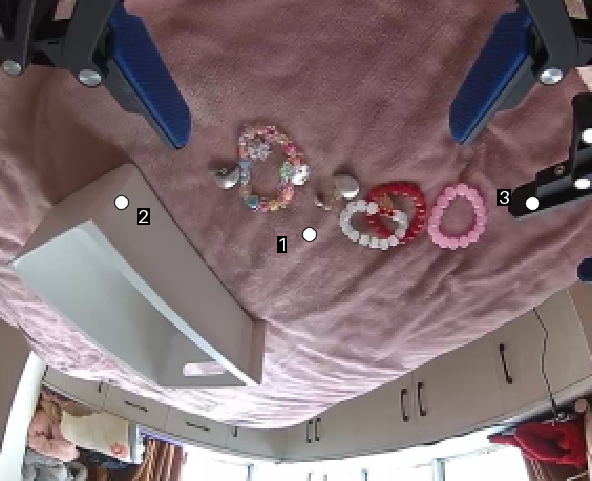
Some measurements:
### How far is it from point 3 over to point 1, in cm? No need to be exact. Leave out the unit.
22

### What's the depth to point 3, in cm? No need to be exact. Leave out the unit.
12

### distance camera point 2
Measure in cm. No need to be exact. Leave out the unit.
24

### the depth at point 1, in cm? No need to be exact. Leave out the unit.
32

